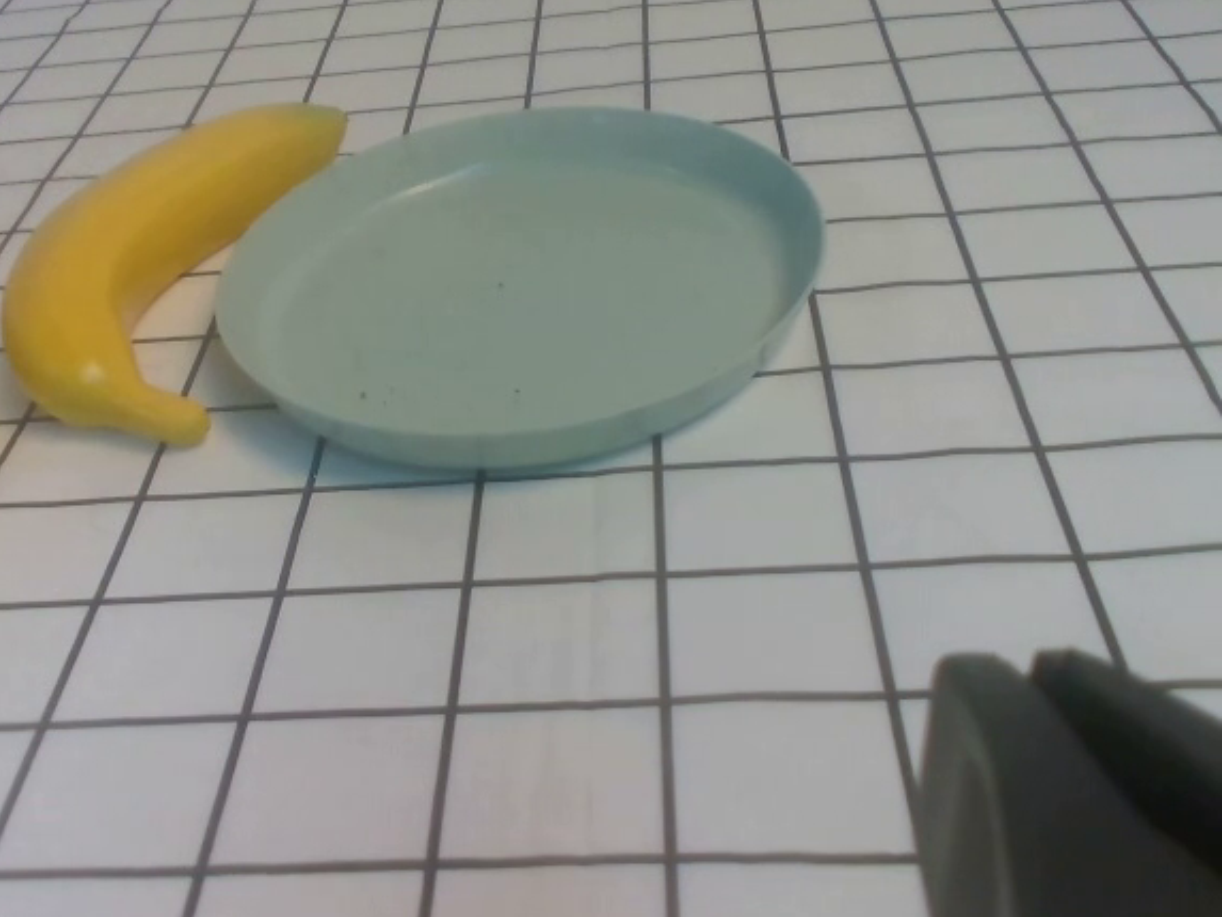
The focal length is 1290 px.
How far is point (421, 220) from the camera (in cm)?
44.7
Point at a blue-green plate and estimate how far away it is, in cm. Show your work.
Position in the image: (521, 271)
Edges: (228, 353), (823, 227)
Span in pixels = √((823 − 228)² + (353 − 227)²) = 608 px
True span ≈ 18.1 cm
Distance from the camera = focal length × true span ÷ span in pixels = 1290 × 18.1 ÷ 608 = 38.4 cm
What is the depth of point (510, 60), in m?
0.546
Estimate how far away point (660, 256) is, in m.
0.412
